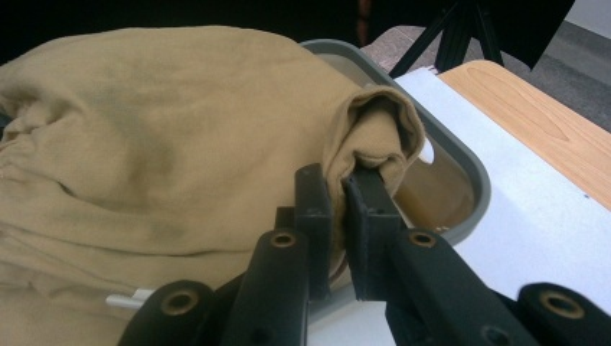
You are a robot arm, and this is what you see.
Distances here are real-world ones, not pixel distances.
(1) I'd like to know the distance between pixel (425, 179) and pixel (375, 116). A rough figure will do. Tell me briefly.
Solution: They're about 0.13m apart.
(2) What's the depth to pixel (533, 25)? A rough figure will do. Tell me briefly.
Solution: It's 1.00m away.
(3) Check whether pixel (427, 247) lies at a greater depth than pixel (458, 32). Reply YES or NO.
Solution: NO
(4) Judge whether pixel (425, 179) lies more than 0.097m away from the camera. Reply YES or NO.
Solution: YES
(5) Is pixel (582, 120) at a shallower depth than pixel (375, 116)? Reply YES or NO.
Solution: NO
